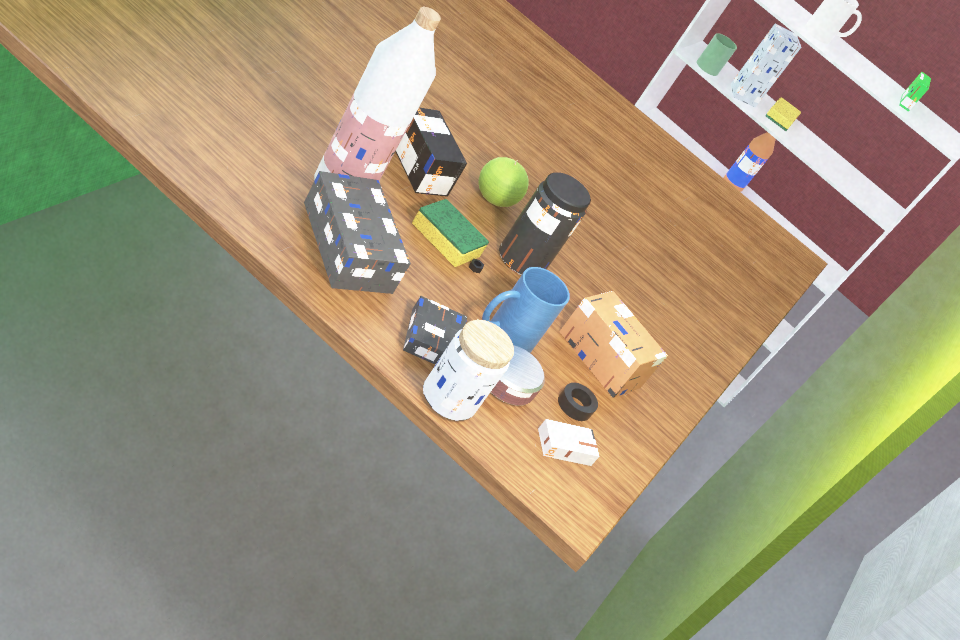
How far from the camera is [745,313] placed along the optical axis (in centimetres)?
196.9

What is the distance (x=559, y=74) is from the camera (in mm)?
2267

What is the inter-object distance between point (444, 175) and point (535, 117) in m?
0.410

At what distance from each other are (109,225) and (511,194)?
1.225 meters

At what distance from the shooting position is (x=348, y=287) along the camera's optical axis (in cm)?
153.1

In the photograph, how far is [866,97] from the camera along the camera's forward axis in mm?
3787

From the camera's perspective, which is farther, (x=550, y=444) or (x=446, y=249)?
(x=446, y=249)

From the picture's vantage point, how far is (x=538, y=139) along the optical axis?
6.728 ft

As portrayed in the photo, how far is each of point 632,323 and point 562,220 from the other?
0.593ft

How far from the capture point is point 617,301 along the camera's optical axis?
1673 mm

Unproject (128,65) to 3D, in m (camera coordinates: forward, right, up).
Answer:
(1.648, -0.507, 0.367)

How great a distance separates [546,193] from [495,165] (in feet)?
0.554

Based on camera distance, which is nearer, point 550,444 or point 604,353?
point 550,444

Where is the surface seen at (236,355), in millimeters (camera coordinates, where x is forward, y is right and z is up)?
(2534, -540, -79)

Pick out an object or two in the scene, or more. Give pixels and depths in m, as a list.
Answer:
- box (568, 442): 1.494 m

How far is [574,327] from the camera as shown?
1665 millimetres

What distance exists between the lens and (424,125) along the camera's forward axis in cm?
176.8

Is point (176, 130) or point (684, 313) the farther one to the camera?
point (684, 313)
